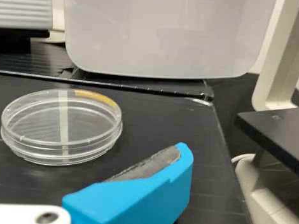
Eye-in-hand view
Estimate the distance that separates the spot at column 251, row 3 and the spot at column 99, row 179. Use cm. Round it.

28 centimeters

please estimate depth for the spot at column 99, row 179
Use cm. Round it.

19 centimeters

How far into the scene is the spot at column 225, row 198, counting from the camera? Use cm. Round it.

19 centimeters

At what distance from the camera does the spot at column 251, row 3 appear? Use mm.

339 millimeters

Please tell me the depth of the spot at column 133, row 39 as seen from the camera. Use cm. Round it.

34 centimeters

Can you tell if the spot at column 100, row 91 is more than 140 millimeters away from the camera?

Yes

